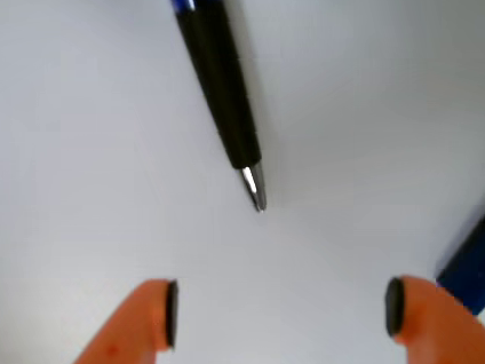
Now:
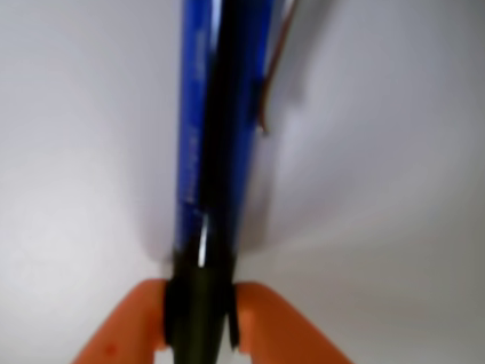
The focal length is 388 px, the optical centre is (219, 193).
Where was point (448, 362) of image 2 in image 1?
[424, 137]
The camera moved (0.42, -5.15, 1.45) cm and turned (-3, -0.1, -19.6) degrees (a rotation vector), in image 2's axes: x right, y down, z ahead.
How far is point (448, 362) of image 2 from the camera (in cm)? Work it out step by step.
Same point in image 1: (424, 137)
Lens distortion: small
Corrected for the turn = (424, 137) rotated by (3, 0.1, 19.6) degrees = (436, 189)
Disparity in y = 189 − 362 = -173 px
Pixels from centre = 189 − 193 = -4 px
Depth = (focal length × move down − pixels from centre × move ahead) ÷ disparity = (388 × (-5.15) − (-4) × 1.45) ÷ (-173) = (-1998.2 − (-5.8)) ÷ (-173) = -1992.4 ÷ (-173) = 11.5 cm
